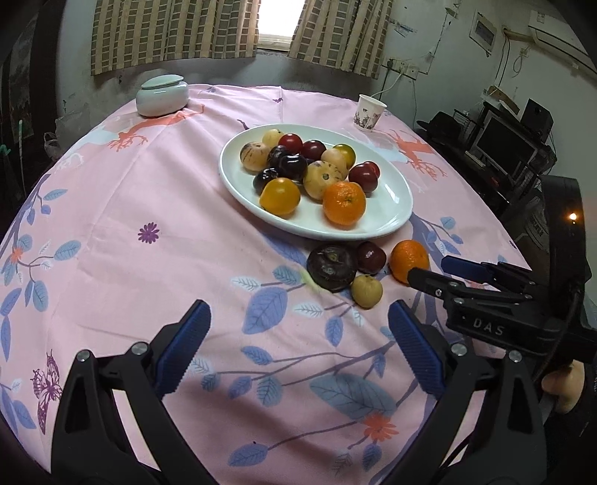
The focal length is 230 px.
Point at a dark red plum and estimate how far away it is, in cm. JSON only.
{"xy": [371, 257], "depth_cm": 21.0}
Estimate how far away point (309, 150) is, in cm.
29.5
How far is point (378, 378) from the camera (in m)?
0.144
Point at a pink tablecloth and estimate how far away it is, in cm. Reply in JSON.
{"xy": [156, 194], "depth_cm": 23.6}
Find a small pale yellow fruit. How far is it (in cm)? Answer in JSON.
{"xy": [367, 291], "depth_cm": 17.9}
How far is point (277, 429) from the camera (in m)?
0.110
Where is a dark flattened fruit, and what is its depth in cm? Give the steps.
Pixel: (331, 267)
Endpoints: (306, 268), (356, 267)
Apparent span = √((356 - 306)² + (268 - 267)²) = 50 px
Real span ≈ 4.4 cm
Distance = focal length · real span / apparent span = 230 · 4.4 / 50 = 20.2 cm
